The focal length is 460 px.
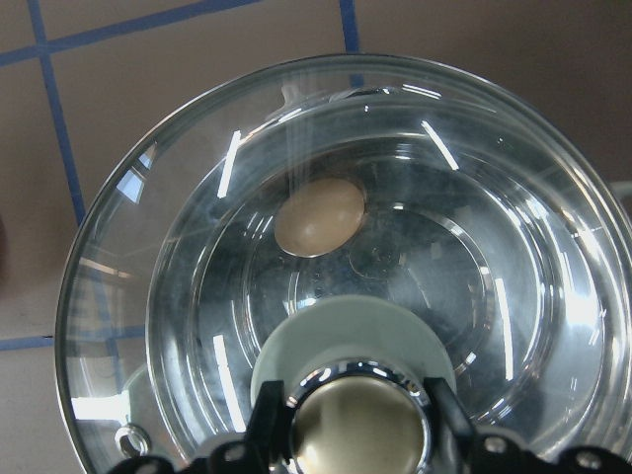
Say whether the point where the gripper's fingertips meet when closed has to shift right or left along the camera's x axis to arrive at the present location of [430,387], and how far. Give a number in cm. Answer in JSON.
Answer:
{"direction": "right", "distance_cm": 2.4}

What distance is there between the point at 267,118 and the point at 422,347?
0.417 ft

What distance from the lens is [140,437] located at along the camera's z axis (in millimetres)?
221

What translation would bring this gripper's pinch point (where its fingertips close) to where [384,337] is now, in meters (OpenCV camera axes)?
(0.011, -0.023, 0.002)

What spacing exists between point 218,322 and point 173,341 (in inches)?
1.20

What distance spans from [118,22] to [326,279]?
25.4 cm

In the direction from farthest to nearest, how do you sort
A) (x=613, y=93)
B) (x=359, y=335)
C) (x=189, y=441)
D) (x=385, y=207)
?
(x=613, y=93) > (x=385, y=207) > (x=189, y=441) > (x=359, y=335)

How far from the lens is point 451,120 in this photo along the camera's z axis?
206 mm

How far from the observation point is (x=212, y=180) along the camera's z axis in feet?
0.76

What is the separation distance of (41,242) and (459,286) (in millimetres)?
340

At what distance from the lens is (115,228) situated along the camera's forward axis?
0.724 feet

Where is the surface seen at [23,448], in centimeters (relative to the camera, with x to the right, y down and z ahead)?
(-27.9, 20.1, 42.3)

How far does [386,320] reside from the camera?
0.17m

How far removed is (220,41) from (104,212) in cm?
17.9

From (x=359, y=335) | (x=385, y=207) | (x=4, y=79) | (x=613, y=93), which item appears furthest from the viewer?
(x=4, y=79)

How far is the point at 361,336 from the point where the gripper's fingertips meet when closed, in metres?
0.02

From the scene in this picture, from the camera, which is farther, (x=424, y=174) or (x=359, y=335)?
(x=424, y=174)

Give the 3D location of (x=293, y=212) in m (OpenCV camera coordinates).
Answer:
(-0.017, -0.012, 0.269)

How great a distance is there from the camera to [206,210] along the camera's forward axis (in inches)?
9.47

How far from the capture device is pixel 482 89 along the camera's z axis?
0.19 metres

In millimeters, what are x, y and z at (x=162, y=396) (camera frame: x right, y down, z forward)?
(-81, 83, 232)

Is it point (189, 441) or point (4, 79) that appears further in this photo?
point (4, 79)

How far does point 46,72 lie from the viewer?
1.186ft

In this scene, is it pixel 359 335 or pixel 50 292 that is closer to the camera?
pixel 359 335

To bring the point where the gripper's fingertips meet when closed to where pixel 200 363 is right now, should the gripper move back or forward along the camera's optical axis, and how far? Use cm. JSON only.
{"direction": "forward", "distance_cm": 9.1}

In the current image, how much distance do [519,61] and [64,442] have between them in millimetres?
491

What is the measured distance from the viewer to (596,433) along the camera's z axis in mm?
201
